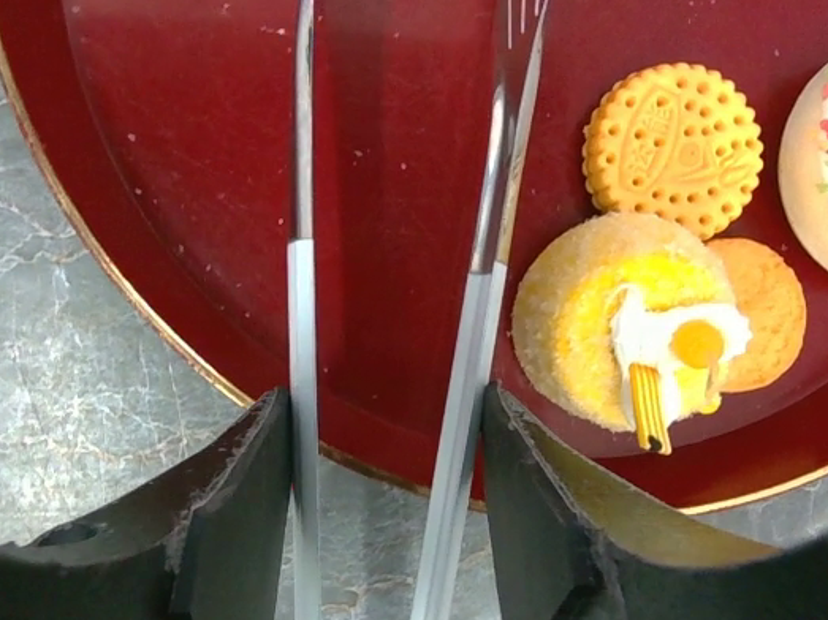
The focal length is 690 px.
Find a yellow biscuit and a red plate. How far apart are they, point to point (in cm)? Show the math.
Yellow biscuit: pixel (672, 152), depth ~ 17.8 cm
Red plate: pixel (140, 32), depth ~ 17.4 cm
Offset in the image plane ~ 14.1 cm
Depth offset = 17.8 - 17.4 = 0.4 cm
Straight-line distance = sqrt(offset in the image plane**2 + depth offset**2) = sqrt(14.1**2 + 0.4**2) = 14.1 cm
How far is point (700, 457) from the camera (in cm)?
18.8
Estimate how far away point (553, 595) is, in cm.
8.3
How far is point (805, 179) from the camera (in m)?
0.174
